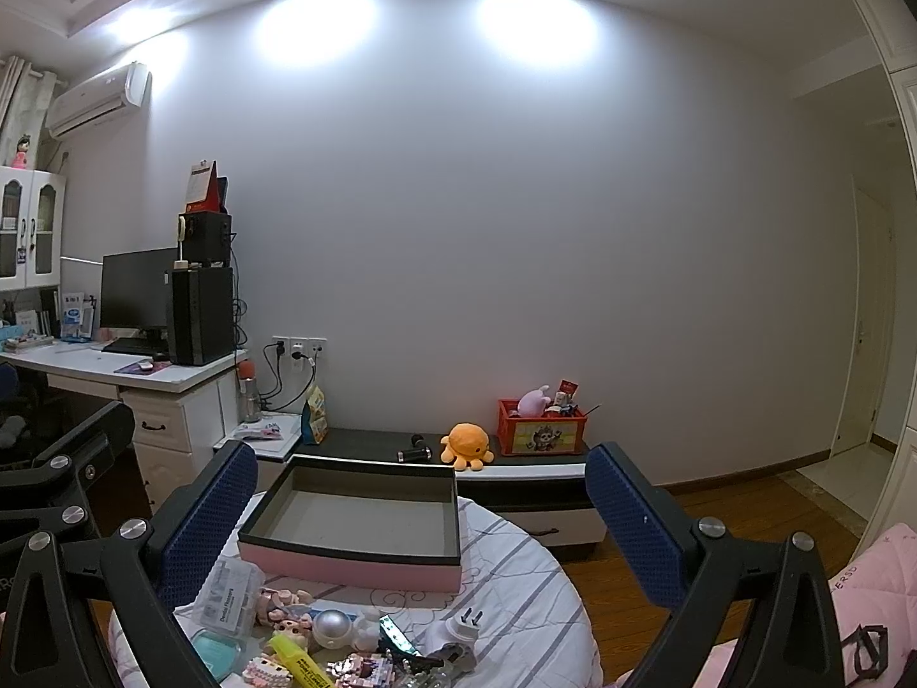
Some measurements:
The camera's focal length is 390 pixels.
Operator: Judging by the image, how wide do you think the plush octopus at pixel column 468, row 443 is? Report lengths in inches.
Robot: 6.7 in
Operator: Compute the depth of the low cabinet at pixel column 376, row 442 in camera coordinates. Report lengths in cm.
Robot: 153.5 cm
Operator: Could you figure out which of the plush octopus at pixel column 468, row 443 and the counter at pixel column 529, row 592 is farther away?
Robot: the plush octopus
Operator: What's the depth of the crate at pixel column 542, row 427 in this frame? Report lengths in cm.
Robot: 140.4 cm
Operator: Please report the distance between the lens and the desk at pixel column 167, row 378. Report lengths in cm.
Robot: 113.6 cm
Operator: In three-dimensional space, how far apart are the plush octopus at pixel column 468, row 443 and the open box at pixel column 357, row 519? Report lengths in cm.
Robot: 84.2 cm
